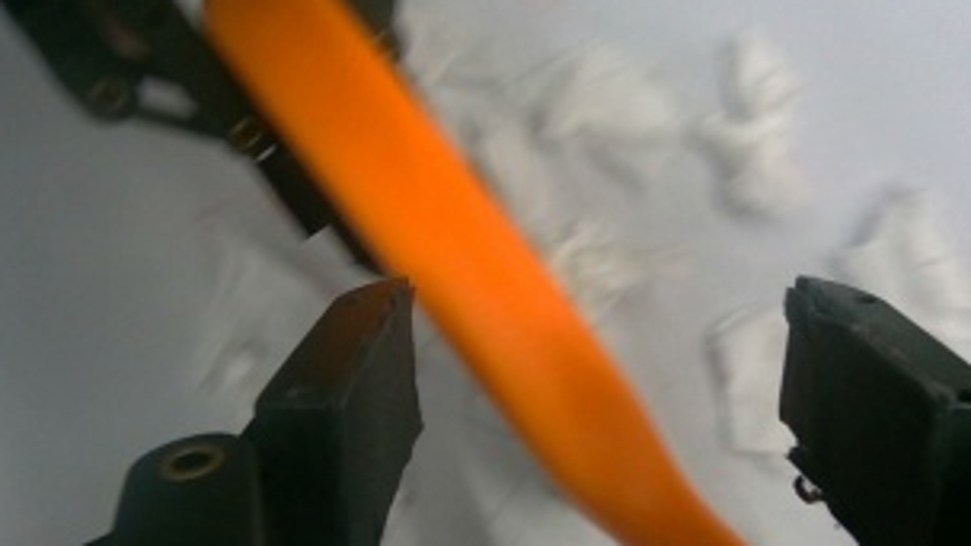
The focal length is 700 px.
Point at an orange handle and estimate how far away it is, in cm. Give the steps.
Pixel: (381, 161)
Edge pixels: (479, 377), (569, 305)
Apparent size = sqrt((569 - 479)^2 + (377 - 305)^2) = 115 px
Actual size ≈ 1.9 cm
Depth = focal length * actual size / apparent size = 700 * 1.9 / 115 = 11.6 cm
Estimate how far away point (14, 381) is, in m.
0.184
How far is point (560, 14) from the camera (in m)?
0.266
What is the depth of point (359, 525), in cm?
7.3
